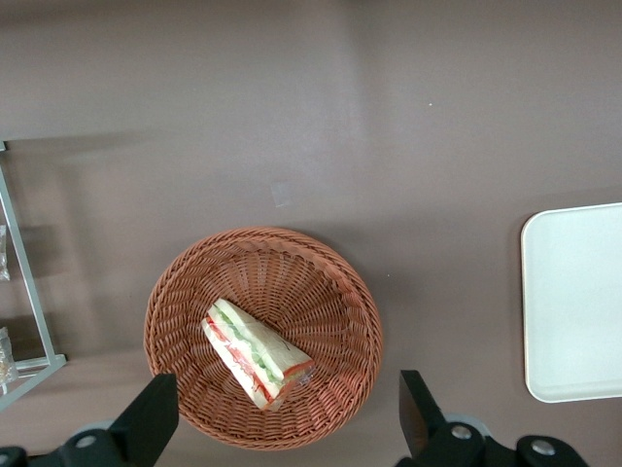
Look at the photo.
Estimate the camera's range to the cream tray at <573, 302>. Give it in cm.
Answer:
It's about 50cm away.
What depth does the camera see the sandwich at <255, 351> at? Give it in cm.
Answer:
Estimated at 42cm.
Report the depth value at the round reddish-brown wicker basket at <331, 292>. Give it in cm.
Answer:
50cm, roughly.
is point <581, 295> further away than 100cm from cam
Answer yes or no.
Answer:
no
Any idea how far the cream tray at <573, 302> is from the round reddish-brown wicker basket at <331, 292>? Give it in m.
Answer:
Roughly 0.32m in a straight line.
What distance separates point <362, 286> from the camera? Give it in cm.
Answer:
Depth: 45cm.
